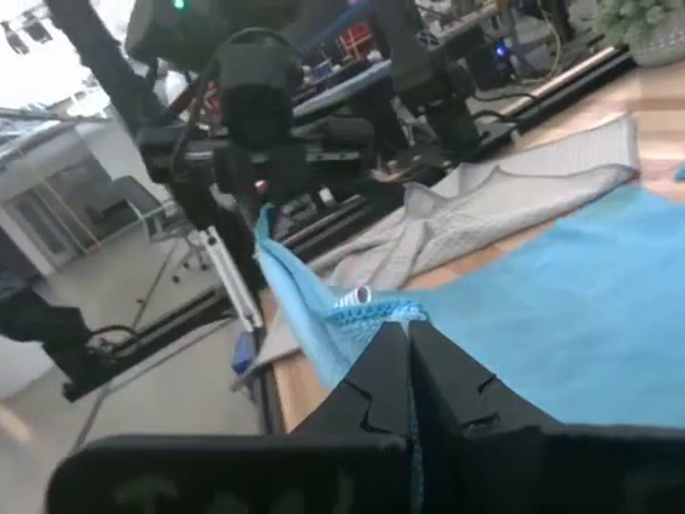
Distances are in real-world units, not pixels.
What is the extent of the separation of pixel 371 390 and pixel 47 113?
16.253ft

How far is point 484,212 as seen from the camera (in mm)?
466

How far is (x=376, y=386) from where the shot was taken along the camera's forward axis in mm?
72

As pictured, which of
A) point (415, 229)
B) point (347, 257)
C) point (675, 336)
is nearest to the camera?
point (675, 336)

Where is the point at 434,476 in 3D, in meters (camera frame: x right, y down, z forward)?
(0.015, 0.035, 0.074)

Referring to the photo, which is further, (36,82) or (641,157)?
(36,82)

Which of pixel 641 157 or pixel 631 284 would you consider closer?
pixel 631 284

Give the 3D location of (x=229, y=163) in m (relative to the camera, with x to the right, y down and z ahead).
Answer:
(-0.091, -0.075, 0.374)

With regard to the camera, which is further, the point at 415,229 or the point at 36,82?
the point at 36,82

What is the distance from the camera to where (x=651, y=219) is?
0.346m

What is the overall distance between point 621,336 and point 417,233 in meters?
0.247

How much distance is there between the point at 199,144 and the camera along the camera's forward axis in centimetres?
38.5

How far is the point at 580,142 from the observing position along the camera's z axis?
0.528m

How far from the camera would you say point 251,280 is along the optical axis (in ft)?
2.040

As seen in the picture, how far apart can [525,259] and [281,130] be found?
0.751ft

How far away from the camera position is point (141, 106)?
54.7 cm

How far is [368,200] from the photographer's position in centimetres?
64.6

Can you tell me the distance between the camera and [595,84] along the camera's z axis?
26.68 inches

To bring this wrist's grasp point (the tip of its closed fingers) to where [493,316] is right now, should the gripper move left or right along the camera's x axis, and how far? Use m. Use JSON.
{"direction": "right", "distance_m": 0.098}

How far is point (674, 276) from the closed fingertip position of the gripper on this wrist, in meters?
0.262

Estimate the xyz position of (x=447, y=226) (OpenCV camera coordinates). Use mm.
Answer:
(108, -32, 476)

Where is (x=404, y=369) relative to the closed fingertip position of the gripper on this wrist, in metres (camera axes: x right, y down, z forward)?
(-0.003, 0.000, -0.029)

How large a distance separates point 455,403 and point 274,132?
0.346 metres

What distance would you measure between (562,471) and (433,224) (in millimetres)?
465

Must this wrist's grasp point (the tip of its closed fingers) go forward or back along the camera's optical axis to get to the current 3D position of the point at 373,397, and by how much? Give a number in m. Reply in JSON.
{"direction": "back", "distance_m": 0.041}

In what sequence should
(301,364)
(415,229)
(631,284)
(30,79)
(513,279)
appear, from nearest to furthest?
(631,284)
(513,279)
(301,364)
(415,229)
(30,79)

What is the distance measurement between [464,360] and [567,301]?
26.7 cm
